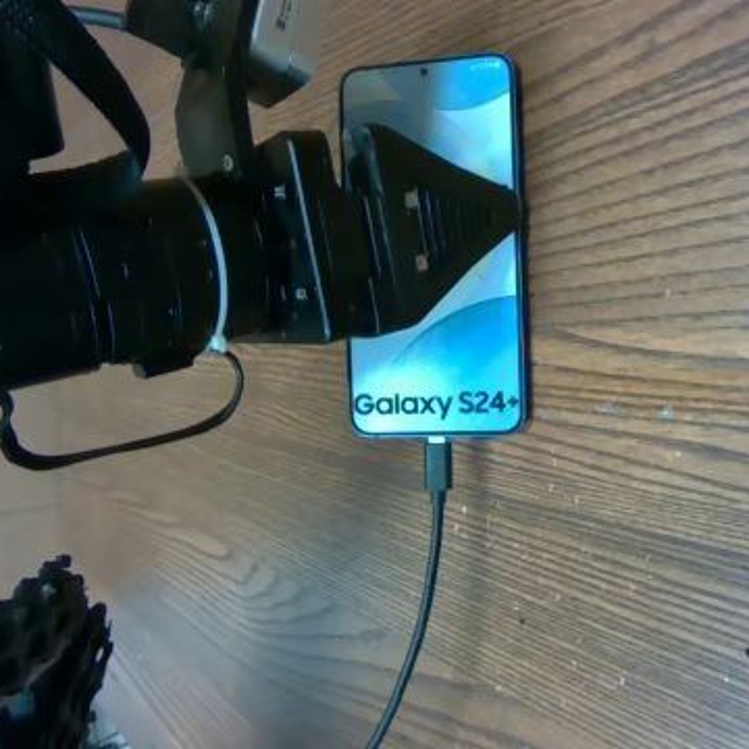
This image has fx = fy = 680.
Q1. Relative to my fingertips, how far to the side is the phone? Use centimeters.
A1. It comes to 0.4 centimetres to the left.

